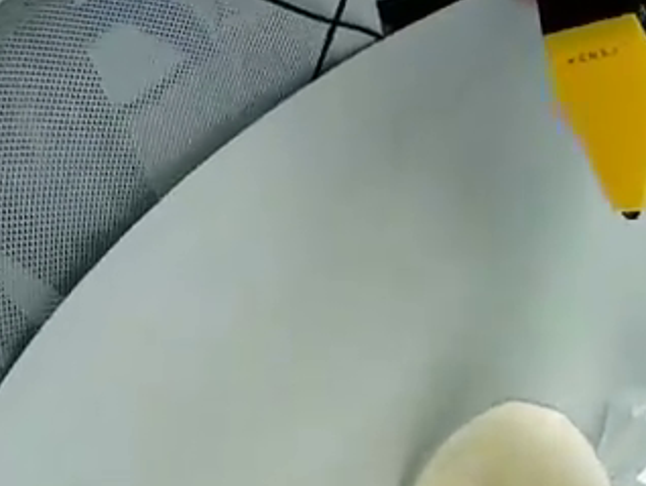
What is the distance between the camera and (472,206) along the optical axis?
252 millimetres

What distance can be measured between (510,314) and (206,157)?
23.1 cm

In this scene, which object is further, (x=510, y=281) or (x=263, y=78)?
(x=263, y=78)

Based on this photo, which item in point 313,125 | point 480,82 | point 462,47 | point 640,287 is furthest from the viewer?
point 462,47

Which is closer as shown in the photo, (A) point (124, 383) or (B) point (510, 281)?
(A) point (124, 383)

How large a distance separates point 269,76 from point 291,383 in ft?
0.756

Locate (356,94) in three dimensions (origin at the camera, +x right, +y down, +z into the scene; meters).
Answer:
(0.022, -0.113, 0.312)

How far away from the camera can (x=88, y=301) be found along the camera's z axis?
222 millimetres

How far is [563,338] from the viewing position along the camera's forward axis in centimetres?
20.2

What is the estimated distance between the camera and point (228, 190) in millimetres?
261

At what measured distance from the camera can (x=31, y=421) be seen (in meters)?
0.182

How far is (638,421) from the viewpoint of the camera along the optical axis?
6.75 inches

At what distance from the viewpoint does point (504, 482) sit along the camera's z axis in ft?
0.343

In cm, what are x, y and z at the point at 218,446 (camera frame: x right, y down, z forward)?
(-5.1, 9.1, 17.8)

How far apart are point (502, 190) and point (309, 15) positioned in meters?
0.206

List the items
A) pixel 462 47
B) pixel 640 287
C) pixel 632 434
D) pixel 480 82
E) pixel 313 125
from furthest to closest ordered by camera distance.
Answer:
1. pixel 462 47
2. pixel 480 82
3. pixel 313 125
4. pixel 640 287
5. pixel 632 434

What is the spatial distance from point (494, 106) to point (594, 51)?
0.241 meters

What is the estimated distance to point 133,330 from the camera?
0.211 meters

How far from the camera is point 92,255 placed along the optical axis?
0.262 meters

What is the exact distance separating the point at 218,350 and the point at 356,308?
0.240ft

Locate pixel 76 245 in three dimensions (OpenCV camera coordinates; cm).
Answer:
(-16.5, -0.5, 25.2)

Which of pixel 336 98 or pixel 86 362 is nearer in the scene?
pixel 86 362

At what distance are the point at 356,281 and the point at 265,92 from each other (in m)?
0.178
